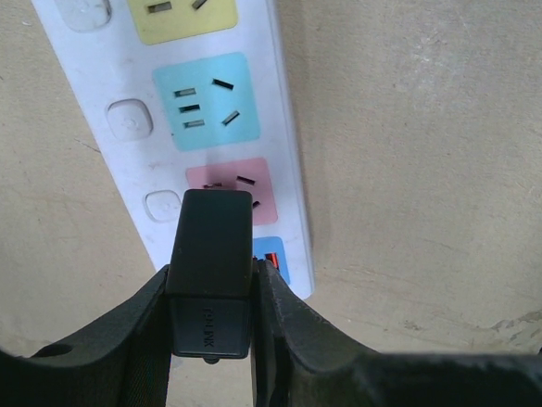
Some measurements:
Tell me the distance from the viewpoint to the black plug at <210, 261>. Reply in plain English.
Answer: The distance between the lens and the black plug at <210, 261> is 12.0 cm.
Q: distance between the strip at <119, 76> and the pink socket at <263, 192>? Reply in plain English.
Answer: distance from the strip at <119, 76> to the pink socket at <263, 192> is roughly 7.2 cm
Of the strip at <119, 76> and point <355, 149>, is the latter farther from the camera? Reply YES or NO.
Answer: YES
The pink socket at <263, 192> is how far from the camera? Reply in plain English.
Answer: Looking through the camera, the pink socket at <263, 192> is about 16.8 cm away.
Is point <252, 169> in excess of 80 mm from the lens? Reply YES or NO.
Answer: YES
